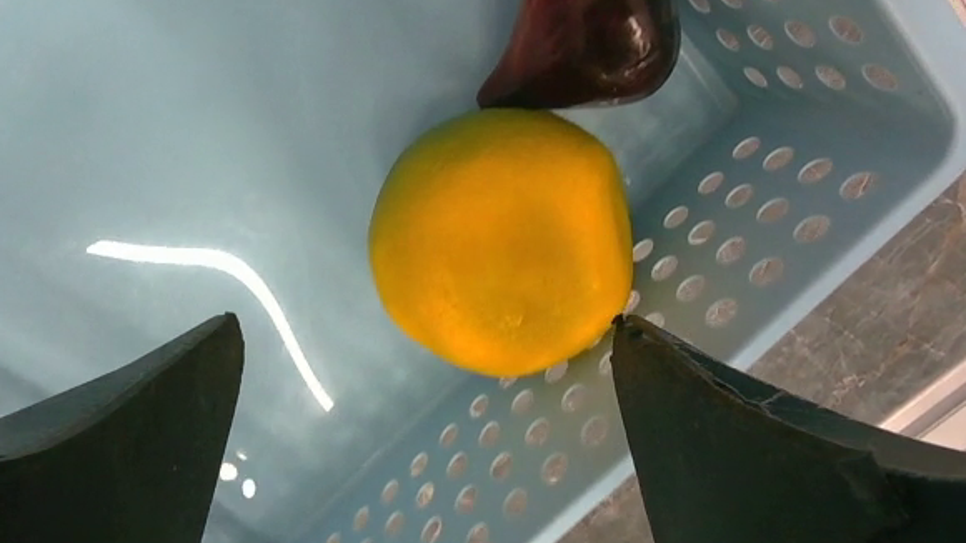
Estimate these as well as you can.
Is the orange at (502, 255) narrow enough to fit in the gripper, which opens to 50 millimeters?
No

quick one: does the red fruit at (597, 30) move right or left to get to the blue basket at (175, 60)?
Left

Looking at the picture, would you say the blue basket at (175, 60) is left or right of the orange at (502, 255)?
Left

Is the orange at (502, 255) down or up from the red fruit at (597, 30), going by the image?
Down

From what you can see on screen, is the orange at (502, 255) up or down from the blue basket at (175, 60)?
Down

